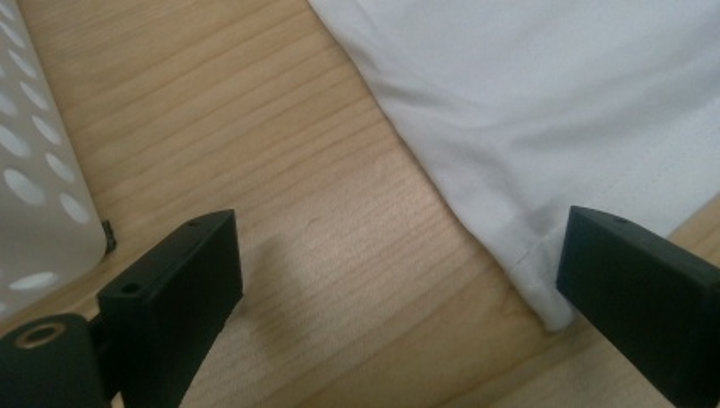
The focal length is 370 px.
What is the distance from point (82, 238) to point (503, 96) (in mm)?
131

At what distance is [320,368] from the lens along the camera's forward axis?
0.099 meters

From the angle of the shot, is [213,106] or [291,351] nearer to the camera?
[291,351]

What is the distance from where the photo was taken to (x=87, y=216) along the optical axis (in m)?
0.103

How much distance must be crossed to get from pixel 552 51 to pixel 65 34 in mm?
178

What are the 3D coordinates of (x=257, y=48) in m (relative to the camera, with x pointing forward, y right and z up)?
(0.131, -0.036, 0.055)

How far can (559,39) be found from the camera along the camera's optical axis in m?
0.123

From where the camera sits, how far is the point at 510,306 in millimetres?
100

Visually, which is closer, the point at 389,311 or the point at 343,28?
the point at 389,311

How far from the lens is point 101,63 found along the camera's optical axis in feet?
0.438

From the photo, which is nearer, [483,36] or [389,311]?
[389,311]

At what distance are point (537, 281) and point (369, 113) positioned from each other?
7.1cm

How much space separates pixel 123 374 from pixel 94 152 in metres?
0.092

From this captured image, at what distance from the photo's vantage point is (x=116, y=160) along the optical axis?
0.398 feet

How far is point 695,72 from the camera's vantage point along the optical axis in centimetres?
11.6

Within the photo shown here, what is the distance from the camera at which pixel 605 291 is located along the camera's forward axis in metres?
0.074

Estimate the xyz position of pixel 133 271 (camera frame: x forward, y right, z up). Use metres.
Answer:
(0.064, -0.039, -0.012)

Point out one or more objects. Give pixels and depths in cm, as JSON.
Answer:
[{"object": "shirt", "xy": [551, 102], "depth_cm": 11.7}]
